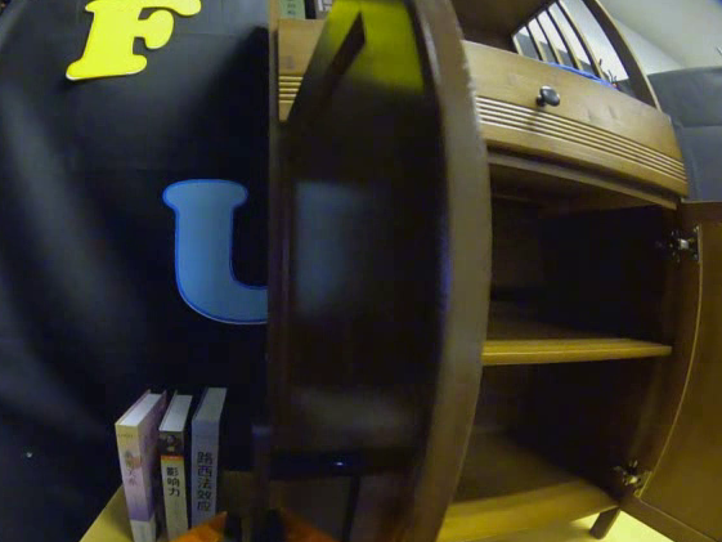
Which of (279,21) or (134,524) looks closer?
(279,21)

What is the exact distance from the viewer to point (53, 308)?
0.641m

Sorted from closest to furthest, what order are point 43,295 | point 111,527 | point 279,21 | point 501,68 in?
point 279,21 < point 501,68 < point 111,527 < point 43,295

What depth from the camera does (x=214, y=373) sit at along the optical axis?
2.475 ft

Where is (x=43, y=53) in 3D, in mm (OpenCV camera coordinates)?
(-653, -615, 608)

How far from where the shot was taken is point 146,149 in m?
0.706

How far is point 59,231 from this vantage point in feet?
2.118

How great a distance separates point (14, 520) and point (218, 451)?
745 mm

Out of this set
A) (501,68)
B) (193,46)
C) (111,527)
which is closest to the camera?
(501,68)

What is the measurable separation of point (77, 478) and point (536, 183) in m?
1.084

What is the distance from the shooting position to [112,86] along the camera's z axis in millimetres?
677

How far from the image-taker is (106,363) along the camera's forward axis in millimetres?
681

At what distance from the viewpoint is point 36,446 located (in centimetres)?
60.6

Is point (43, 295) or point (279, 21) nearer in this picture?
point (279, 21)

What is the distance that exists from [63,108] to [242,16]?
0.482m

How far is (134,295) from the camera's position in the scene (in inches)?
27.69

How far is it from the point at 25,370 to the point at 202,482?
1.668 ft

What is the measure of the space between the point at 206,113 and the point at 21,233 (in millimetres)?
472

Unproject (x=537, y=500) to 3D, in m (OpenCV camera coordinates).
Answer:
(0.315, 0.387, 0.524)

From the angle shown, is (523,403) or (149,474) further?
(523,403)

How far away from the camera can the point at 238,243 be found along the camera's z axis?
0.763 metres

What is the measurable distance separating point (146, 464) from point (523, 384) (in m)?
0.760

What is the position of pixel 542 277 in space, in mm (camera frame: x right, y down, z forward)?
(387, 4, 813)
